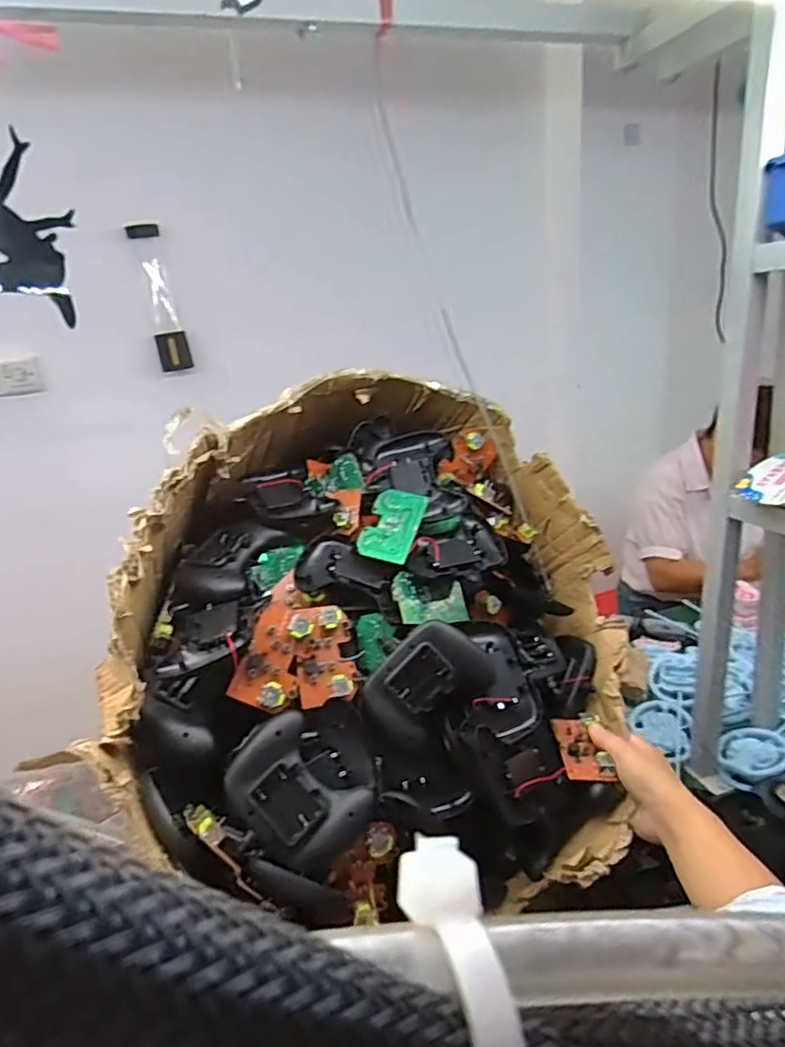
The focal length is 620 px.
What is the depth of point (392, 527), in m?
0.659
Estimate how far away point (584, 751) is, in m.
0.621
